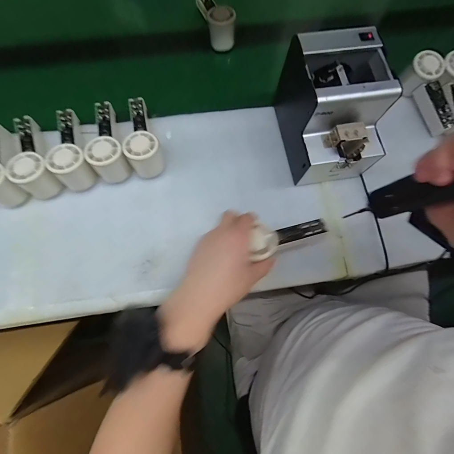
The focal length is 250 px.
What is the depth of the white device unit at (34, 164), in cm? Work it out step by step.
Endpoints: (15, 117), (48, 199)
True span: about 15.0 cm
Span in pixels = sqrt((48 - 15)^2 + (199 - 117)^2) = 88 px
Distance from the camera = focal length * true span / span in pixels = 250 * 15.0 / 88 = 42.6 cm
